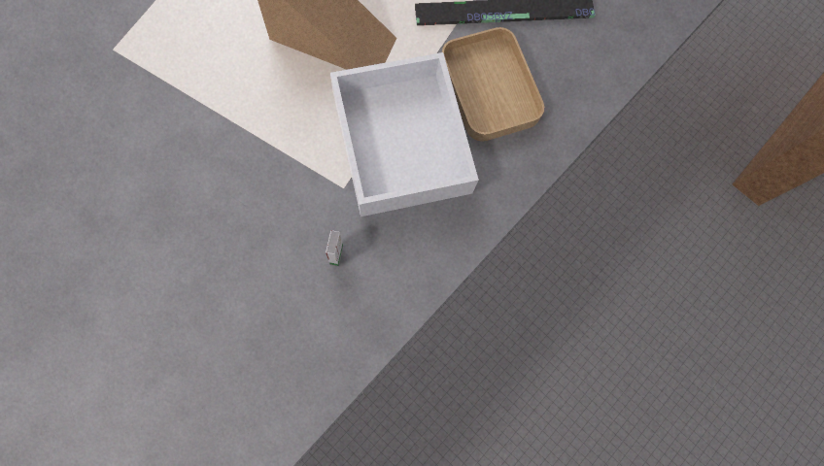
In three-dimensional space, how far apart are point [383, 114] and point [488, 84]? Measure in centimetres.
15 centimetres
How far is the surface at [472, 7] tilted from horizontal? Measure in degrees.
0 deg
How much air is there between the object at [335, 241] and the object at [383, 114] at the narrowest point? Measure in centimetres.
4 centimetres
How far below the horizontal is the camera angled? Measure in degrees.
74 deg
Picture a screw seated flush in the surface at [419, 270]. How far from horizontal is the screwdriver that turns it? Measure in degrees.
90 deg
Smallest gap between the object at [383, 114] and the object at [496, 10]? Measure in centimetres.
7 centimetres
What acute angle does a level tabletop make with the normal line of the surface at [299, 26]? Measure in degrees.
0 deg
